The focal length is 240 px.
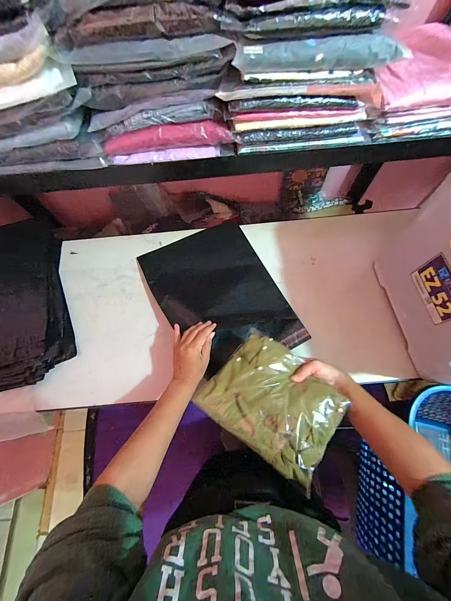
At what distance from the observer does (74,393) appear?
0.55 metres

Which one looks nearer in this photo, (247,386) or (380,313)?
(247,386)

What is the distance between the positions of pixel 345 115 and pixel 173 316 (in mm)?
530

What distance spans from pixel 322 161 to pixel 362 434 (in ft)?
3.34

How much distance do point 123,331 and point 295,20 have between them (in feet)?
2.11

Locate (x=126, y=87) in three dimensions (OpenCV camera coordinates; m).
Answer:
(-0.169, -0.364, 0.417)

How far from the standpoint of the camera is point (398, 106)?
0.46 metres

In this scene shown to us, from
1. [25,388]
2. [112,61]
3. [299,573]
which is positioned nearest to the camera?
[299,573]

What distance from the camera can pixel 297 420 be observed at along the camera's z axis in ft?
1.31

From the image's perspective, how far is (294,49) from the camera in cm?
37.7

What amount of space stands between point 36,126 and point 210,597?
2.269 feet

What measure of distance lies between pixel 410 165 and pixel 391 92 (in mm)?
585

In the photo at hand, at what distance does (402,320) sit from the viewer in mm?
550

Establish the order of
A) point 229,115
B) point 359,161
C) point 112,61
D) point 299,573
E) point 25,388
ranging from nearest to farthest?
1. point 299,573
2. point 112,61
3. point 229,115
4. point 25,388
5. point 359,161

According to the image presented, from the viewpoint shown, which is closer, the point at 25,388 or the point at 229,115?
the point at 229,115

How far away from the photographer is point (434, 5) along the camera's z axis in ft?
1.96

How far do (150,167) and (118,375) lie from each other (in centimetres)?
88.3

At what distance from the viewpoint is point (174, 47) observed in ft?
1.24

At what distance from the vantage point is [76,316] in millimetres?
605

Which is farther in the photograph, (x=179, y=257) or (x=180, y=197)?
(x=180, y=197)

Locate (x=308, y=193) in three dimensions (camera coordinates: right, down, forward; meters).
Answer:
(0.387, -0.498, 1.136)

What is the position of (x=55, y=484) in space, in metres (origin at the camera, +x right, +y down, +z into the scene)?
(-0.758, 0.819, 1.089)
